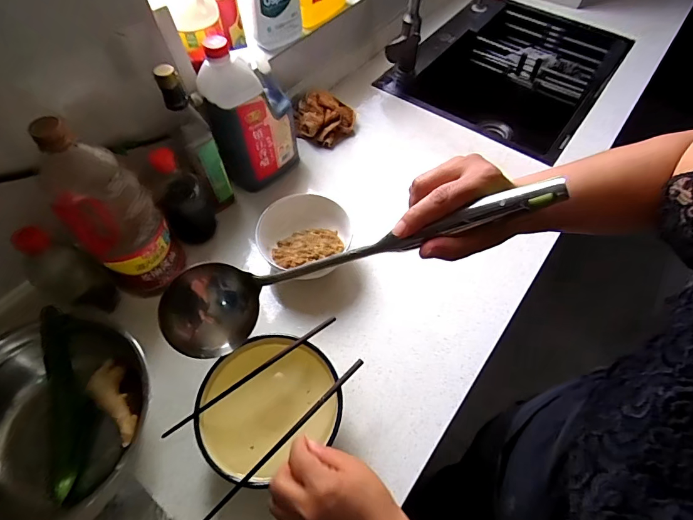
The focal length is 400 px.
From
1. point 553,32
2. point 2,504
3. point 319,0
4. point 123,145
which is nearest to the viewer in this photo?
point 2,504

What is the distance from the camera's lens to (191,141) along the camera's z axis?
2.175 ft

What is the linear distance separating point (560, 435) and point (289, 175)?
2.107 ft

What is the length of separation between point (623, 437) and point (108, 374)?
0.58 meters

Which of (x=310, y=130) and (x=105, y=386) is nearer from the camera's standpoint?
(x=105, y=386)

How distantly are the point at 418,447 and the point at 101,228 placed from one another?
503 millimetres

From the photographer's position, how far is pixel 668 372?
0.23 meters

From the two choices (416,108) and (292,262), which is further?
(416,108)

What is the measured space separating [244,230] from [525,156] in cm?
60.0

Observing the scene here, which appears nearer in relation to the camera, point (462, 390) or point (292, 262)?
point (462, 390)

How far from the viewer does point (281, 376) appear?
54.8 centimetres

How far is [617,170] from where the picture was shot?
374mm

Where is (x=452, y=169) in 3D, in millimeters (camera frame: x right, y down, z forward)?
(86, -73, 327)

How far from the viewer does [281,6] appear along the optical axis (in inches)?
29.58

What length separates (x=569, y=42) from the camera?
3.580 ft

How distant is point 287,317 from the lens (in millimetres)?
630

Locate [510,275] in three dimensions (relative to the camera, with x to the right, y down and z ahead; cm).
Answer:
(27.6, 2.7, 67.5)

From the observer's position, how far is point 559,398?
1.551ft

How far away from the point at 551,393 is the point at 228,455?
0.40 metres

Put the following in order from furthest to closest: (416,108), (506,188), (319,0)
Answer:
(416,108), (319,0), (506,188)

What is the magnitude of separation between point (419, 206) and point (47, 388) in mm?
543

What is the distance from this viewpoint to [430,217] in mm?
312

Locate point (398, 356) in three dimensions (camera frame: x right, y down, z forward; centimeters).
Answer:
(7.8, 14.6, 61.1)
